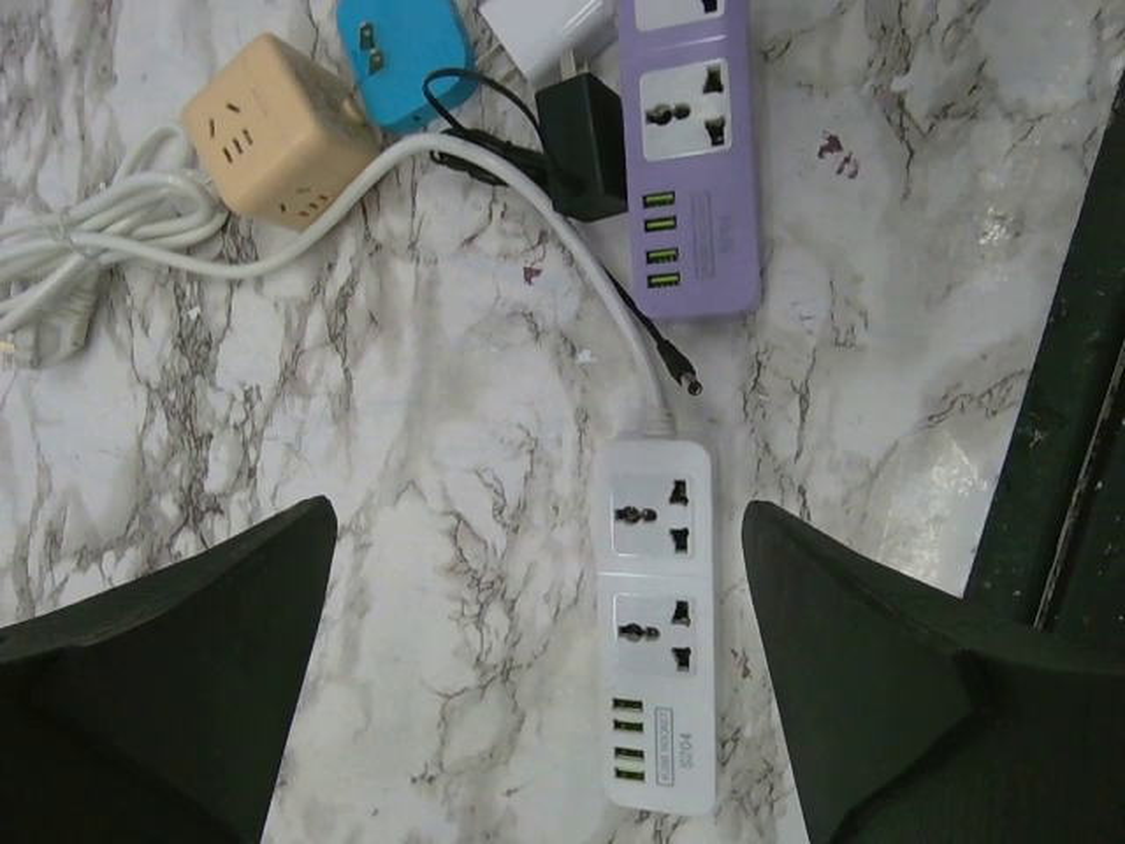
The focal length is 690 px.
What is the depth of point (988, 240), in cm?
26.4
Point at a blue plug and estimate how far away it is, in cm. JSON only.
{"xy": [396, 39], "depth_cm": 30.9}
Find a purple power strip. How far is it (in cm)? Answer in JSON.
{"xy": [693, 176], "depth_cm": 26.4}
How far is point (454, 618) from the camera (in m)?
0.344
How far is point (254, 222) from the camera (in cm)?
35.9
